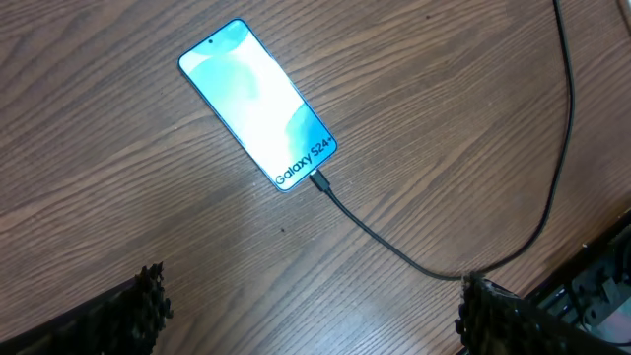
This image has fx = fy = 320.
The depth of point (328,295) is 33.1 cm.
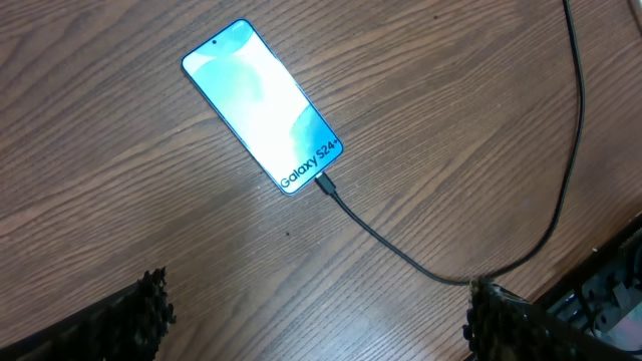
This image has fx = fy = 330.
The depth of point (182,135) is 29.5 cm.
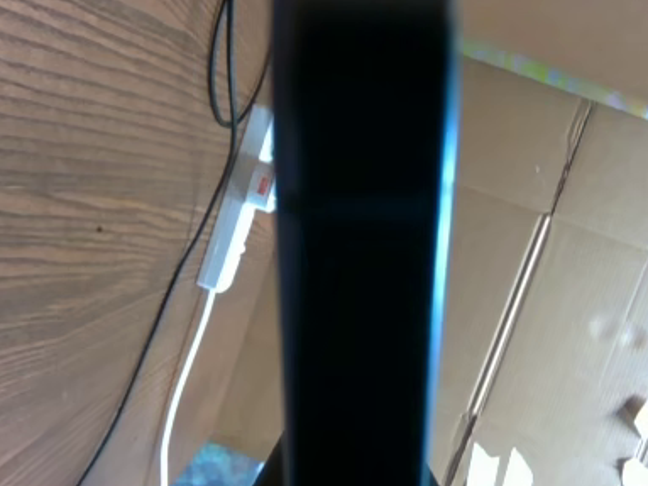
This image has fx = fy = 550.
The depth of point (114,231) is 37.8 cm.
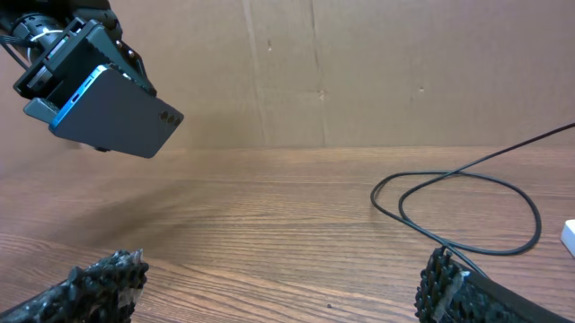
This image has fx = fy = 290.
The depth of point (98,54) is 31.1 cm.
